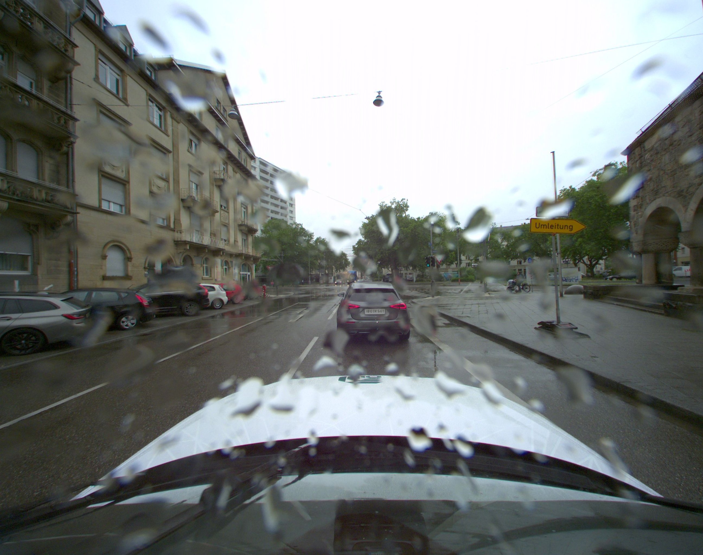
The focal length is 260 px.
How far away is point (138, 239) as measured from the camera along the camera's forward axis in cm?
1705

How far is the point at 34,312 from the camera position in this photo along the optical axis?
651 centimetres

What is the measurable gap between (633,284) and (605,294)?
4.34 feet

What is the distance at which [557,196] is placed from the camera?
20.7 feet

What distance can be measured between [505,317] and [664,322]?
11.2ft

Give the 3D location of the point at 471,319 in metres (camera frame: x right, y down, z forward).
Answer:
(3.78, 1.40, 8.63)

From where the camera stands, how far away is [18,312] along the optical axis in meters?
6.44

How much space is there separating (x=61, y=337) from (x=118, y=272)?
37.1ft

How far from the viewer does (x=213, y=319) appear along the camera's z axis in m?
15.4

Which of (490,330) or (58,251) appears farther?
(58,251)

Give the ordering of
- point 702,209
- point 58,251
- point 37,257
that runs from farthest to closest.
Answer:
1. point 58,251
2. point 37,257
3. point 702,209

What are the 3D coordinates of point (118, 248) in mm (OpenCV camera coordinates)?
(-14360, -1649, 15847)

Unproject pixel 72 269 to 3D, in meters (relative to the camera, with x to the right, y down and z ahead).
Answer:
(-14.03, -0.32, 13.01)

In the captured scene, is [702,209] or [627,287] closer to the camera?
[702,209]

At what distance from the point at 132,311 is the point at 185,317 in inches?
122

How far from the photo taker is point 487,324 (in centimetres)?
760

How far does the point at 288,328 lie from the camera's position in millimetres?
8233

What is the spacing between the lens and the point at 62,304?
6858mm

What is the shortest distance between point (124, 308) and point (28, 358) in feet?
10.8

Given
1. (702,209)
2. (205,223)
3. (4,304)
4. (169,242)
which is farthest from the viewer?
(205,223)

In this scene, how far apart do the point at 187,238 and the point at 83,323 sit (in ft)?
55.8

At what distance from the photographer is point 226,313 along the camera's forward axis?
18005 mm

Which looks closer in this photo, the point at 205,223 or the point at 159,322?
the point at 159,322
